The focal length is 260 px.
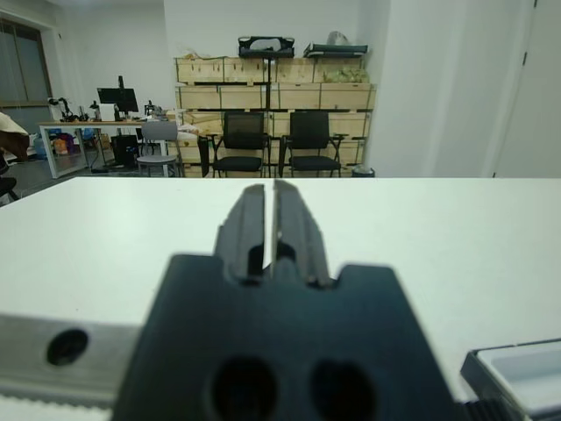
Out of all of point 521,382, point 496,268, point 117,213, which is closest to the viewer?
point 521,382

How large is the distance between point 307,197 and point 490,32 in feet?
8.476

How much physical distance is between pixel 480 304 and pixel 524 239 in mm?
208

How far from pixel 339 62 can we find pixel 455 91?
3.387 feet

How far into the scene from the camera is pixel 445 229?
1.317 feet

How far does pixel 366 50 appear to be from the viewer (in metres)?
2.481

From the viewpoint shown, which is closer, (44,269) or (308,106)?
(44,269)

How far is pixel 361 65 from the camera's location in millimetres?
2503

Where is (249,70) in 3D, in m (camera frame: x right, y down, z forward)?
(-0.148, -1.309, 2.395)

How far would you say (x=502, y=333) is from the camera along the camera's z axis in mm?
216

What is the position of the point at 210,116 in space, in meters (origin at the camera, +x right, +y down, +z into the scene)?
(-0.520, -0.912, 2.464)

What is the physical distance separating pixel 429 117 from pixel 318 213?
2.429 m

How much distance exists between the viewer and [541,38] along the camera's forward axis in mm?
1700

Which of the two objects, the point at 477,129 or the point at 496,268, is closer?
the point at 496,268

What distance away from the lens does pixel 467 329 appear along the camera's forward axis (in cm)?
22.3

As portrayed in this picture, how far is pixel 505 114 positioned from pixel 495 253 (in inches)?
103.07

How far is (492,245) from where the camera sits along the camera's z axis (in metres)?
0.354

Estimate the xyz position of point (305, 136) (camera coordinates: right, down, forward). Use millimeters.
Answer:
(372, -702, 2403)

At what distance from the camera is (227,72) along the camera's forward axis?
7.863ft

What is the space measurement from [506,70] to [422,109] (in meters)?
0.652

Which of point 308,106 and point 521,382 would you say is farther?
point 308,106

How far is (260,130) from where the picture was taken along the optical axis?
7.727 feet

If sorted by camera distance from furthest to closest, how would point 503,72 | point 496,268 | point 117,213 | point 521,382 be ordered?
1. point 503,72
2. point 117,213
3. point 496,268
4. point 521,382
